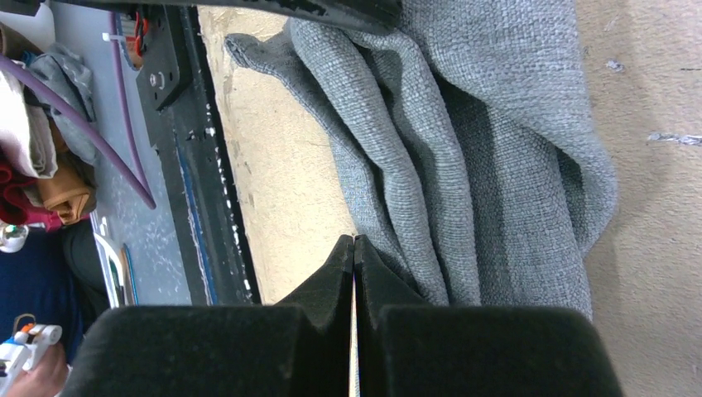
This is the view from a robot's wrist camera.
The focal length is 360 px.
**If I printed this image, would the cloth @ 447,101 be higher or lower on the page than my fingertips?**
Higher.

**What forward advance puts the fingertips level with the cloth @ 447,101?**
~0.9 cm.

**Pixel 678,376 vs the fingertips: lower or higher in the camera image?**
Lower.

